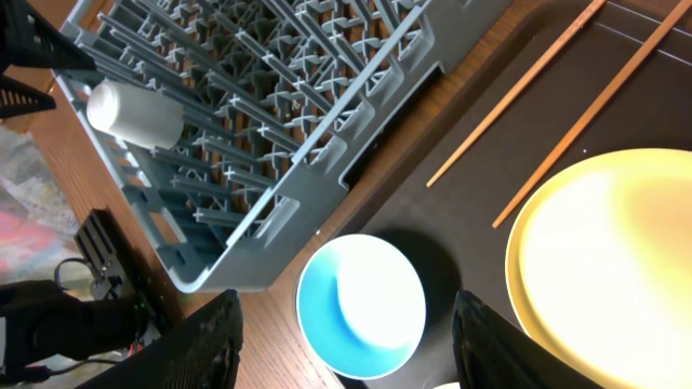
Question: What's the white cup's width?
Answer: 64 mm wide.

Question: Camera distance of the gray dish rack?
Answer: Around 417 mm.

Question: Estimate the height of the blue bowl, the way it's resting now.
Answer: It's 43 mm tall.

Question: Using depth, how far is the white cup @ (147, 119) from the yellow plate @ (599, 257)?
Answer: ~468 mm

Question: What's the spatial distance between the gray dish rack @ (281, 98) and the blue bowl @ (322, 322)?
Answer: roughly 255 mm

